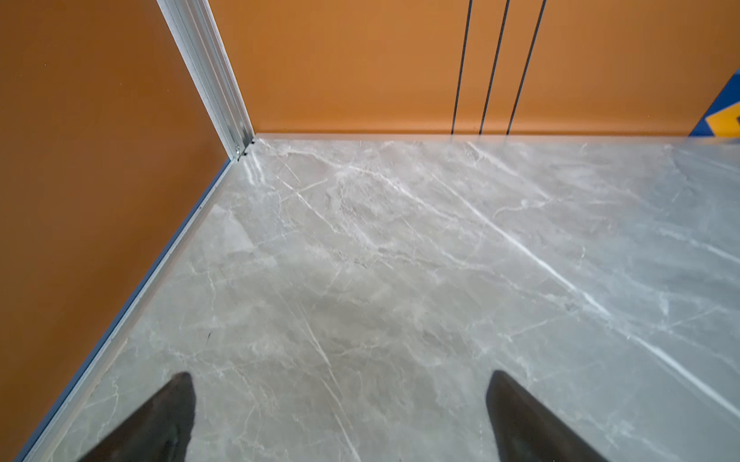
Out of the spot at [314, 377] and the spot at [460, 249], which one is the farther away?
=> spot at [460, 249]
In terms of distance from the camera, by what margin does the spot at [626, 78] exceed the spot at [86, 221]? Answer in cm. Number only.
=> 9.0
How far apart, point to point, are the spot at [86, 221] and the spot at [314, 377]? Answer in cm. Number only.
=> 27.2
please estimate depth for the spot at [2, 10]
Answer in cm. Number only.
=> 19.9
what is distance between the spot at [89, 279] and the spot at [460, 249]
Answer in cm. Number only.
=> 37.4
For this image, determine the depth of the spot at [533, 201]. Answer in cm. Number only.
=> 32.7
